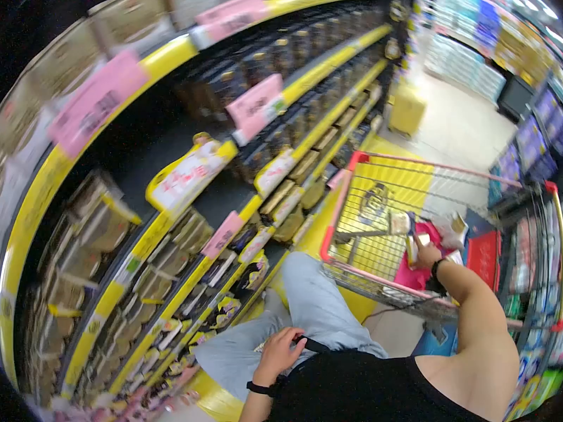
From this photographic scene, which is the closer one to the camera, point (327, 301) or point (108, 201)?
point (108, 201)

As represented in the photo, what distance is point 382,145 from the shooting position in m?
1.419

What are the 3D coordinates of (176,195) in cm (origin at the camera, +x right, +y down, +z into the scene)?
(-20.5, -2.9, 38.7)

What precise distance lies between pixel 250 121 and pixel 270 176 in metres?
0.224

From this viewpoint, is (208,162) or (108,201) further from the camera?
(208,162)

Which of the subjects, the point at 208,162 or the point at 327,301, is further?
the point at 327,301

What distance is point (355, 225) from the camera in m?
0.776

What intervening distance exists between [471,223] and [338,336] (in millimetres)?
1230

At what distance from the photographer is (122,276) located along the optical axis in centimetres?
33.9

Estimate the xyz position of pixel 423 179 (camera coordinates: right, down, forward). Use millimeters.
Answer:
(1125, -244, 1440)

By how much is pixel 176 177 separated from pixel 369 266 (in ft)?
2.211

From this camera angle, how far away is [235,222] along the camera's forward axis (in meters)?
0.621

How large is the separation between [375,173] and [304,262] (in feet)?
3.284

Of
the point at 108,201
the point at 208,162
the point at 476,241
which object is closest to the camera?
the point at 108,201

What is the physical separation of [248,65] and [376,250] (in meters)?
0.722

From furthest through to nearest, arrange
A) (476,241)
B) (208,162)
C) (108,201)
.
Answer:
(476,241), (208,162), (108,201)

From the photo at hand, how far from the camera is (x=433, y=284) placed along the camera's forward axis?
49.0 cm

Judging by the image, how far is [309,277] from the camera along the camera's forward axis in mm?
653

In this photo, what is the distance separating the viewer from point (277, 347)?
42.7cm

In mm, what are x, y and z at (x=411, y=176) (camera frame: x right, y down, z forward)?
(979, -253, 1406)

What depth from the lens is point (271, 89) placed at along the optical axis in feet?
1.464

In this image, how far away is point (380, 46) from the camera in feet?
2.600

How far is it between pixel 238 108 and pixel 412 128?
4.873 feet
